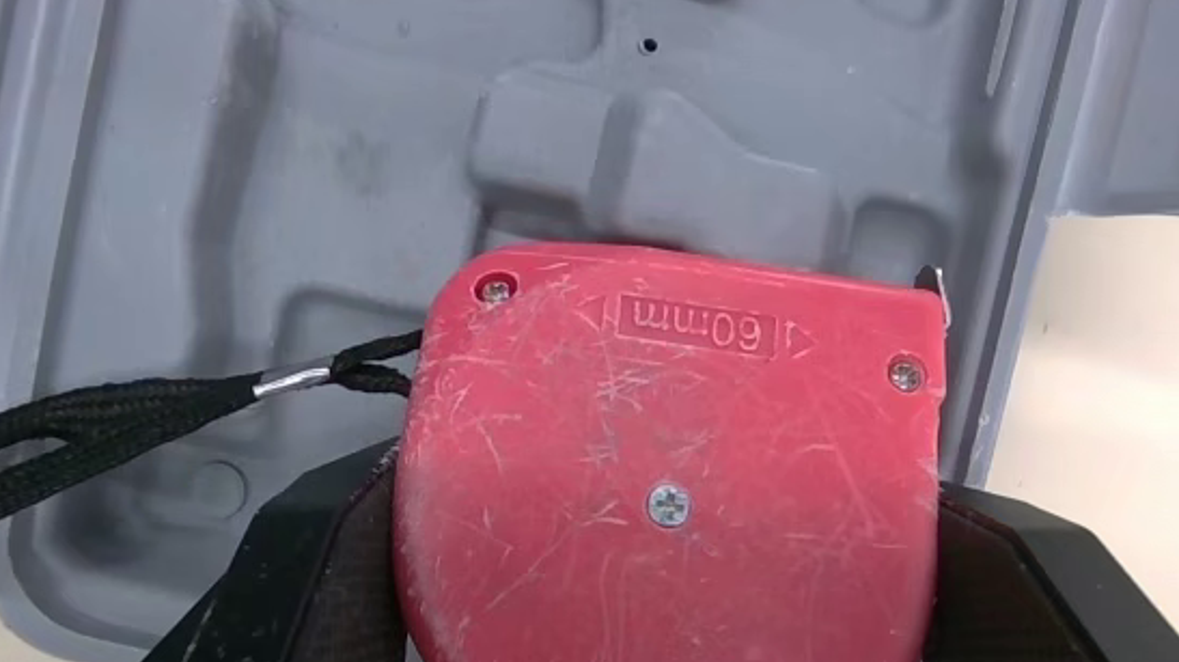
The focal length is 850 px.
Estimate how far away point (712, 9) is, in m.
0.11
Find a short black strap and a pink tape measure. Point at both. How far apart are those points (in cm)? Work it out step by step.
Short black strap: pixel (106, 428), depth ≈ 9.6 cm
Pink tape measure: pixel (667, 484), depth ≈ 8.6 cm
Difference in the image plane ≈ 6.4 cm
Depth difference = 9.6 - 8.6 = 1.0 cm
Straight-line distance = √(difference in the image plane² + depth difference²) = √(6.4² + 1.0²) = 6.5 cm
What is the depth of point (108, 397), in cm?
9.7
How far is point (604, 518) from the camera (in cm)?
8.5
